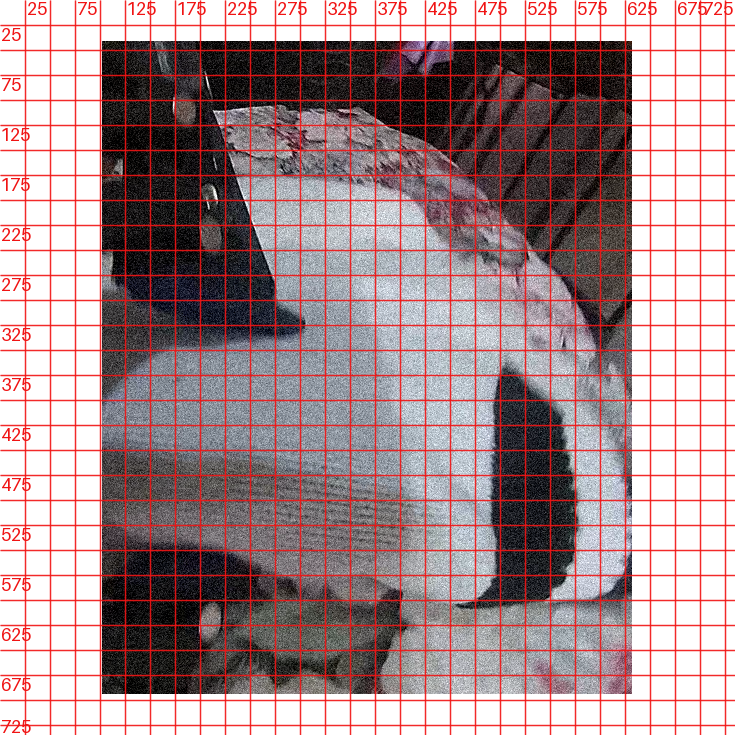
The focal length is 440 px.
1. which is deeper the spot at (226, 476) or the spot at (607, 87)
spot at (607, 87)
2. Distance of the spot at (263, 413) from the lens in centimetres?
9.6
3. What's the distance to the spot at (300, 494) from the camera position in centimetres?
8.9
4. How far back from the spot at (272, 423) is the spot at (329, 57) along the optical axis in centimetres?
6.4
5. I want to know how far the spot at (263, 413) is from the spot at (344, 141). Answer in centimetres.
40.7
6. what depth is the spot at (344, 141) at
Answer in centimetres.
41.8
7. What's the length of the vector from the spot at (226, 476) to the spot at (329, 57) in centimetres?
17.6
